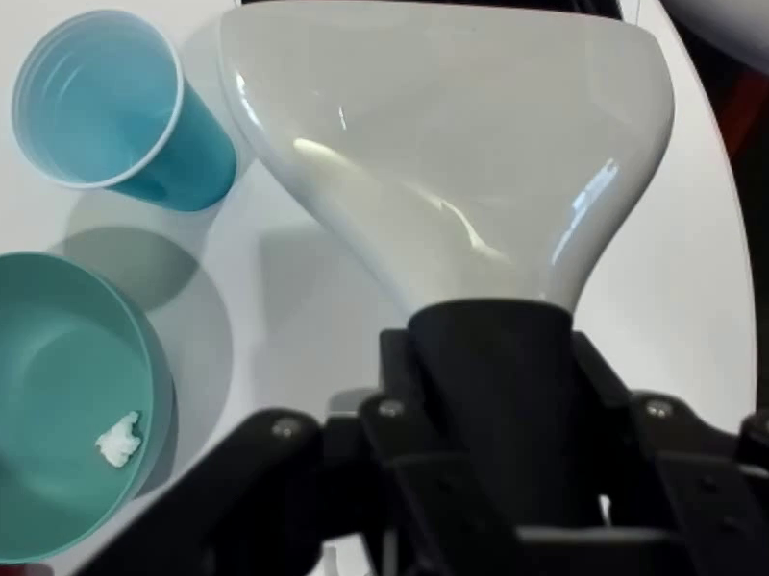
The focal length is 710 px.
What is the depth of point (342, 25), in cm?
16.7
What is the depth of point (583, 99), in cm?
16.3
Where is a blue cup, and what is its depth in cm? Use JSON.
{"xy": [118, 130], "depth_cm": 40.0}
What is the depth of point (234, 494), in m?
0.101
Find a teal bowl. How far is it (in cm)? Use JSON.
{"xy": [28, 363], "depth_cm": 45.9}
